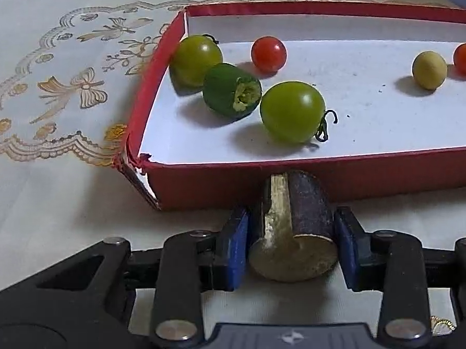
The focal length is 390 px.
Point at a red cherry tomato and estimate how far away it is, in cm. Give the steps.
Position in the image: (267, 51)
Edges: (269, 36), (269, 73)
Apparent size = 73 - 36 = 37 px
Physical size ≈ 2.7 cm
Depth = focal length * physical size / apparent size = 390 * 2.7 / 37 = 28.5 cm
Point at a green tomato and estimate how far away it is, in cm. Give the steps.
Position in the image: (198, 53)
Edges: (177, 80), (212, 38)
Apparent size = sqrt((212 - 177)^2 + (80 - 38)^2) = 55 px
Physical size ≈ 3.7 cm
Depth = focal length * physical size / apparent size = 390 * 3.7 / 55 = 26.2 cm
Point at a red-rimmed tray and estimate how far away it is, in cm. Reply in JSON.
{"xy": [398, 138], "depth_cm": 22.7}
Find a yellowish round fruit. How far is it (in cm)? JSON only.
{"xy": [430, 67], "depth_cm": 26.4}
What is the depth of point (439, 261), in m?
0.09
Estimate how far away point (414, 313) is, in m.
0.07
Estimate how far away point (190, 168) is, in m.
0.15
